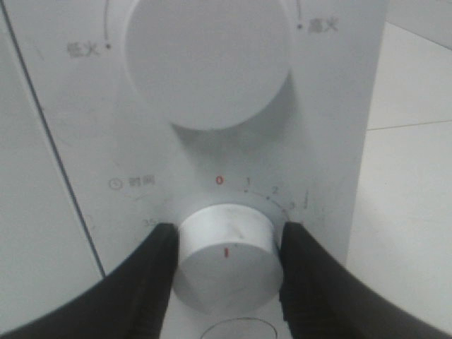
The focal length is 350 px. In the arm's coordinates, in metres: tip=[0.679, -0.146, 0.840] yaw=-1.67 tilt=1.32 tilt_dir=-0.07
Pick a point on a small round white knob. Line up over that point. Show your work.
Small round white knob: at (224, 258)
Where the gripper would land: (226, 247)
Error right in the picture ~ 0.000 m
Error up in the picture ~ -0.010 m
Picture right, in the arm's axes = (cos(yaw), sin(yaw)) = (cos(-1.67), sin(-1.67)) = (-0.099, -0.995)
Picture up, in the arm's axes = (-sin(yaw), cos(yaw)) = (0.995, -0.099)
Move = error right * picture right + error up * picture up = 0.000 * (-0.099, -0.995) + (-0.010) * (0.995, -0.099) = (-0.010, 0.001) m
Target = tip + move = (0.679, -0.146) + (-0.010, 0.001) = (0.669, -0.145) m
Length of the move = sqrt((-0.010)**2 + 0.001**2) = 0.010 m
Lined up before moving (within 0.02 m)? 0.010 < 0.02, so yes
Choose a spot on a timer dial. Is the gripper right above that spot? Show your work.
Timer dial: at (224, 232)
Where the gripper would land: (226, 247)
Error right in the picture ~ 0.001 m
Error up in the picture ~ -0.006 m (measured in the arm's xy plane; from this camera angle, the point appears above the landing spot)
Picture right, in the arm's axes = (cos(yaw), sin(yaw)) = (cos(-1.67), sin(-1.67)) = (-0.099, -0.995)
Picture up, in the arm's axes = (-sin(yaw), cos(yaw)) = (0.995, -0.099)
Move = error right * picture right + error up * picture up = 0.001 * (-0.099, -0.995) + (-0.006) * (0.995, -0.099) = (-0.006, 0.000) m
Target = tip + move = (0.679, -0.146) + (-0.006, 0.000) = (0.673, -0.146) m
Length of the move = sqrt((-0.006)**2 + 0.000**2) = 0.006 m
Lined up (within 0.02 m)? 0.006 < 0.02, so yes
